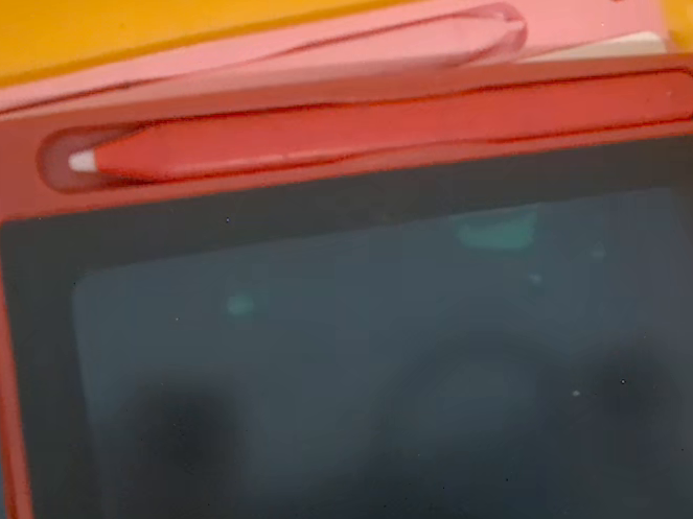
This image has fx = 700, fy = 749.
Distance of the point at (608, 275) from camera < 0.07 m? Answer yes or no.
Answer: No
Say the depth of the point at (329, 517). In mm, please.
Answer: Approximately 114 mm
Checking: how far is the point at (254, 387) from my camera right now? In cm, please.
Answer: Approximately 11.5 cm
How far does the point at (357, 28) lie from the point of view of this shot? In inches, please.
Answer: Approximately 5.6 in
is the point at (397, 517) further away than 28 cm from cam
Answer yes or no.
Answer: No
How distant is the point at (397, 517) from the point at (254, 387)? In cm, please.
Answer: Approximately 3.2 cm
